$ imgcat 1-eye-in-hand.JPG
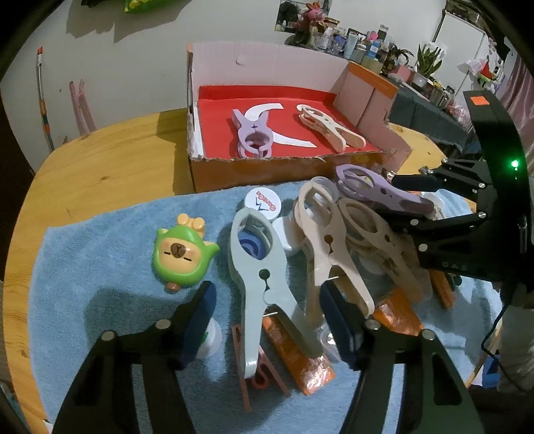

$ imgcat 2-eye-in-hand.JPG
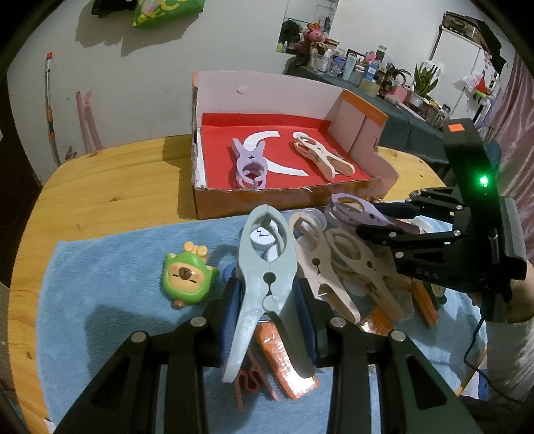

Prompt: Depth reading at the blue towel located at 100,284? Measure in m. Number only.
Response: 0.144

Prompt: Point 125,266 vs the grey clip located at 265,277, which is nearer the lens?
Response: grey clip located at 265,277

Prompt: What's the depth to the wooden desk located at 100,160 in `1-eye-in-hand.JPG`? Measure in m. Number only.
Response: 0.194

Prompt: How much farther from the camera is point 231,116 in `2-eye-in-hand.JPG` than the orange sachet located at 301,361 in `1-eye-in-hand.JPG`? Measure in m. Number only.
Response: 0.190

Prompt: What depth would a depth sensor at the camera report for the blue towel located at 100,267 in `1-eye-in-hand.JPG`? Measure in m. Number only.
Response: 0.129

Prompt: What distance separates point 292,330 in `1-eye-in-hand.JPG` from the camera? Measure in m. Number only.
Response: 0.119

